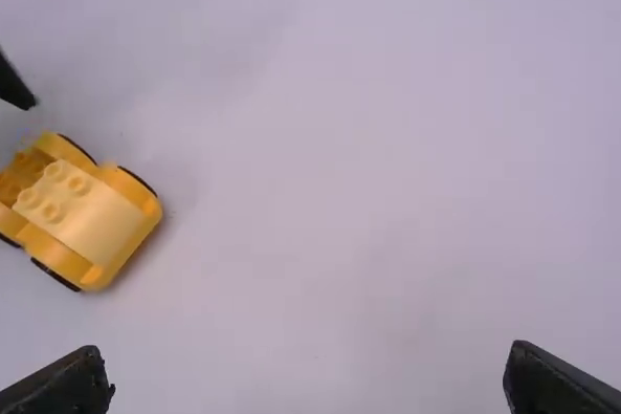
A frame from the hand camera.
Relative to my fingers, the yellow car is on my left.
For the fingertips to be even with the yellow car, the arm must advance 3.6 inches.
